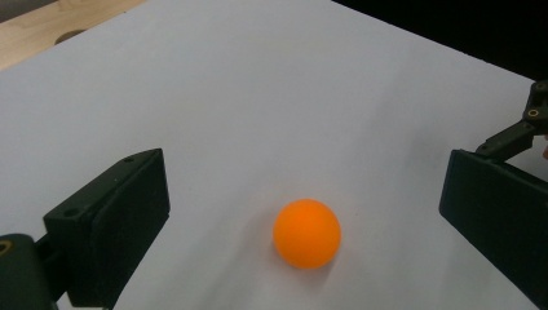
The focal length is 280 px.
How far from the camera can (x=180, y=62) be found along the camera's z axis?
0.270 m

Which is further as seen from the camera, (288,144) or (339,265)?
(288,144)

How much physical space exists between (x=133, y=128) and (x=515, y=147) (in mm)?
271

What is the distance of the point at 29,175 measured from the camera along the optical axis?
187 millimetres

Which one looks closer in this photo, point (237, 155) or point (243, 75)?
point (237, 155)

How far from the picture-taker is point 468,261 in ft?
0.625

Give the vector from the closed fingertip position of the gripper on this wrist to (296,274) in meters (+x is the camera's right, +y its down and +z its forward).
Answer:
(0.004, 0.067, 0.059)

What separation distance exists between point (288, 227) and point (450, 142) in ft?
0.614

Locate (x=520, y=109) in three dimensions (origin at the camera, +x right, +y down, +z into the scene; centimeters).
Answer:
(25.9, -4.7, 29.0)

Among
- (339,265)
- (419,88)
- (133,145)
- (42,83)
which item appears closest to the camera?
(339,265)

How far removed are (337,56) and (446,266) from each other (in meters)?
0.224

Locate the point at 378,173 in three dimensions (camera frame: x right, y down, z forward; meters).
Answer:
(0.085, 0.016, 0.224)

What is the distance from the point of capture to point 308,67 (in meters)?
0.289

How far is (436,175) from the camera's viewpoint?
22.9 centimetres

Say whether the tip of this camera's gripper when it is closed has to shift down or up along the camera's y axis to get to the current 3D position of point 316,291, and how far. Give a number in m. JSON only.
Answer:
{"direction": "down", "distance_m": 0.076}

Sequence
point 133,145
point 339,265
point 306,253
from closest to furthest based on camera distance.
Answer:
point 306,253
point 339,265
point 133,145

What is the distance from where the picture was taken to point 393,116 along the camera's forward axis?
26.3 cm

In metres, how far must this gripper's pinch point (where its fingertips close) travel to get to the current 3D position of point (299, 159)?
0.111

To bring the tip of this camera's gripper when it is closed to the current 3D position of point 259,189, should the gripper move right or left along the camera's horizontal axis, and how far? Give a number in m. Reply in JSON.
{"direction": "left", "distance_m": 0.020}

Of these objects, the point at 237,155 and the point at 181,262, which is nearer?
the point at 181,262

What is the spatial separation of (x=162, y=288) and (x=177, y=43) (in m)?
0.232

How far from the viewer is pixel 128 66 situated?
25.8cm

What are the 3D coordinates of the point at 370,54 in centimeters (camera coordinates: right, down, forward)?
(11.1, -11.3, 31.6)

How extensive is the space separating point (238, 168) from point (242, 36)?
0.169 metres

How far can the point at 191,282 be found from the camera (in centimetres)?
16.2

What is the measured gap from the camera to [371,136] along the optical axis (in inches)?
9.69

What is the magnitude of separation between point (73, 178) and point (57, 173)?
0.039ft
